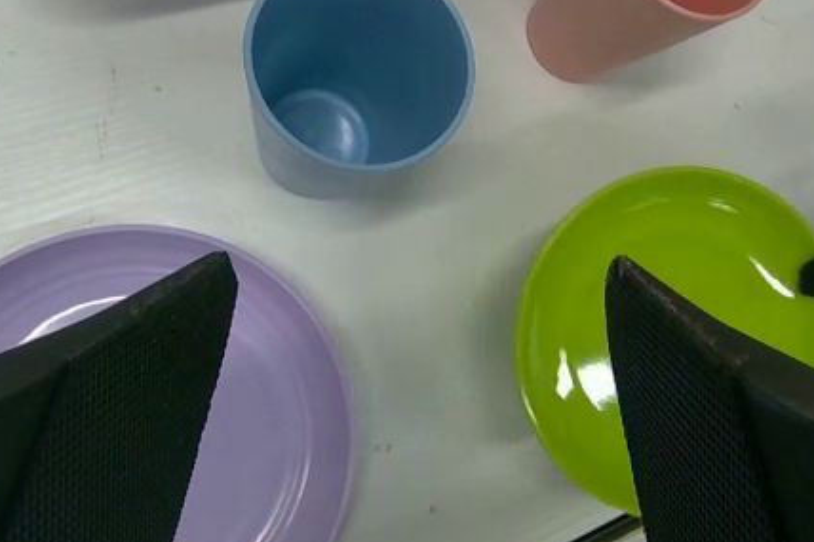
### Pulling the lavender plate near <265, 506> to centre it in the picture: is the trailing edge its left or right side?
Left.

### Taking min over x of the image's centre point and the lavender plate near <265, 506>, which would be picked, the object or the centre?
The object.

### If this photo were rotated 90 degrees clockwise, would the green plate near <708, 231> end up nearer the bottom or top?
Bottom.

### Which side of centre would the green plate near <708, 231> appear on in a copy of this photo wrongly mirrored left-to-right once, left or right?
Left.

